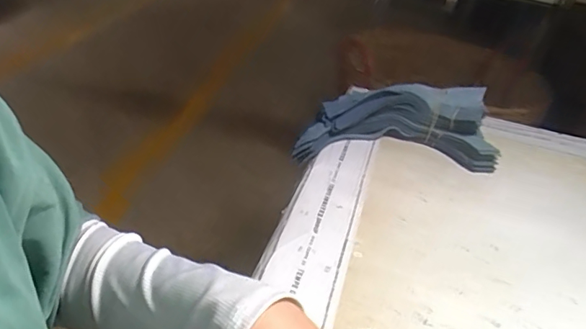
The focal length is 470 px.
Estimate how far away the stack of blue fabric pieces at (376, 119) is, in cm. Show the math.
Edges: (295, 142), (499, 154)
Actual span ≈ 25.4 cm
Apparent span = √((499 − 295)² + (154 − 142)²) = 204 px
Distance from the camera = focal length × actual span ÷ apparent span = 470 × 25.4 ÷ 204 = 58.5 cm
